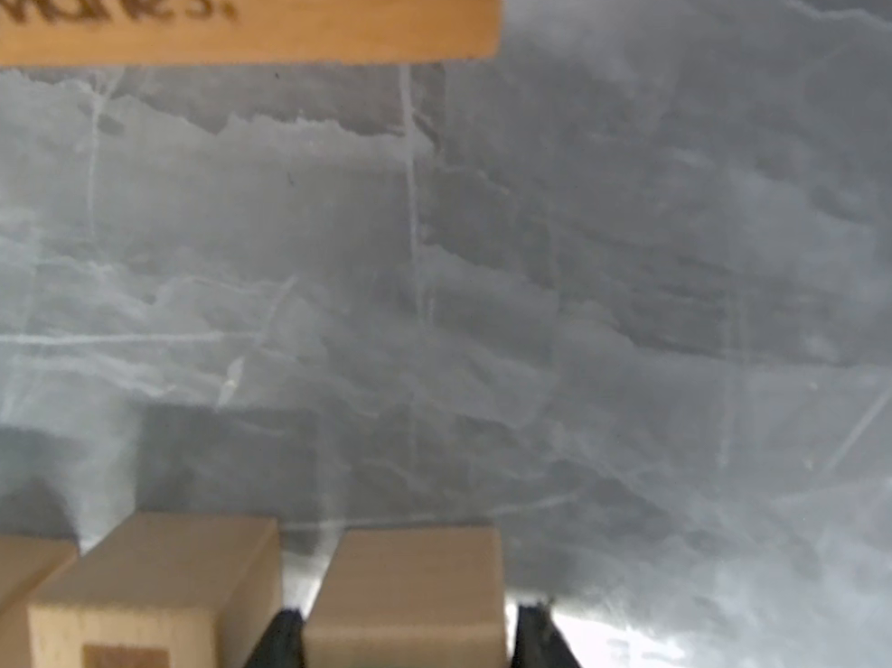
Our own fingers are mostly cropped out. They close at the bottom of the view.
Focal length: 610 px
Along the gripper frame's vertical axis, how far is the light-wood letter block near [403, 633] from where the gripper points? Up 0.010 m.
